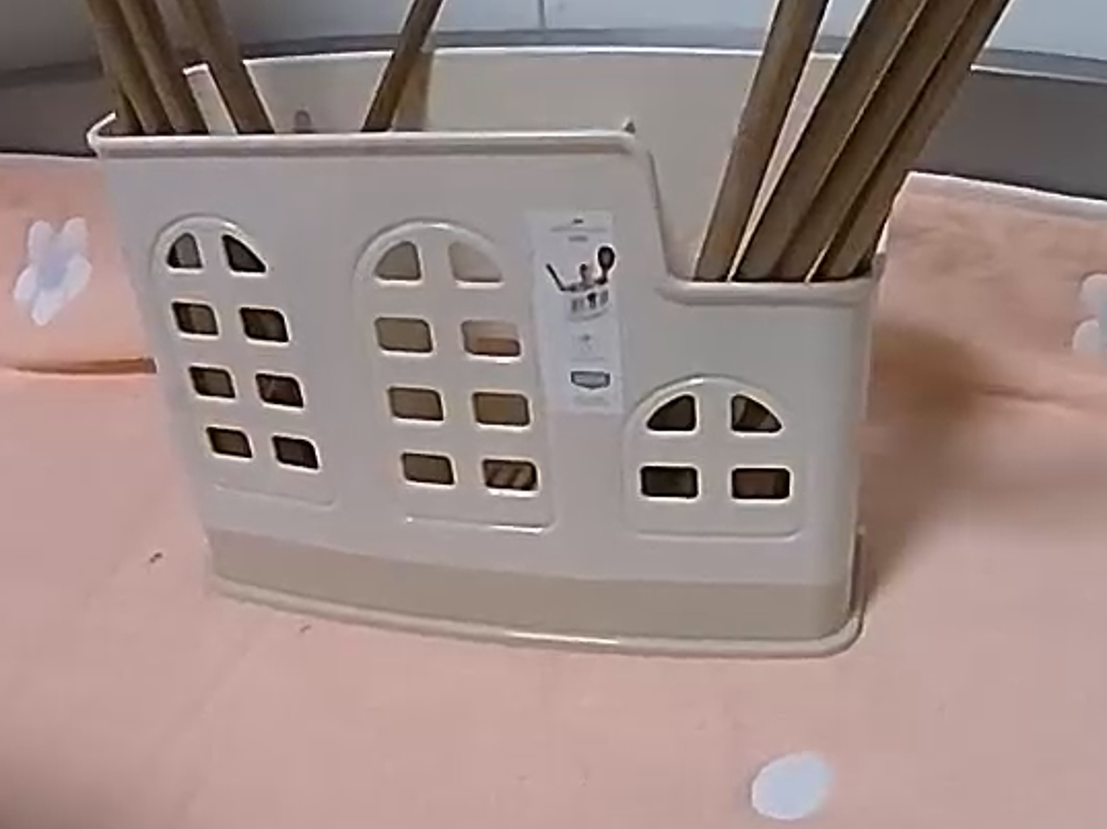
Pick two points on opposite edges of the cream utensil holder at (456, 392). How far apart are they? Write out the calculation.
True size: about 15.7 cm
Edge pixels: (483, 48), (483, 634)
Size in the image = 634 - 48 = 586 px
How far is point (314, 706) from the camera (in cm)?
32.3
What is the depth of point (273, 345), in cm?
30.0
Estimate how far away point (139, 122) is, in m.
0.27
